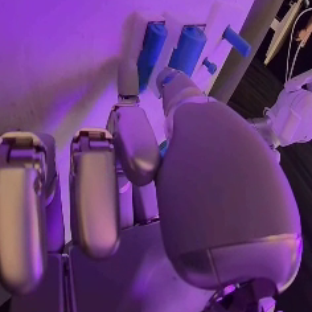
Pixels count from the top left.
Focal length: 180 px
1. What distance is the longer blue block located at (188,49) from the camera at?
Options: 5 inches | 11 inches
5 inches
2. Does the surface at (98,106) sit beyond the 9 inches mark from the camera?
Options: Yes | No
No
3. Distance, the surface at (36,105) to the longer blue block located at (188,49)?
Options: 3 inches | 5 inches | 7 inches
5 inches
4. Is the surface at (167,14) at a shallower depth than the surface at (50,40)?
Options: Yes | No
No
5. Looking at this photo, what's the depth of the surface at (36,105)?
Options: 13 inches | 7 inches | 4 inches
4 inches
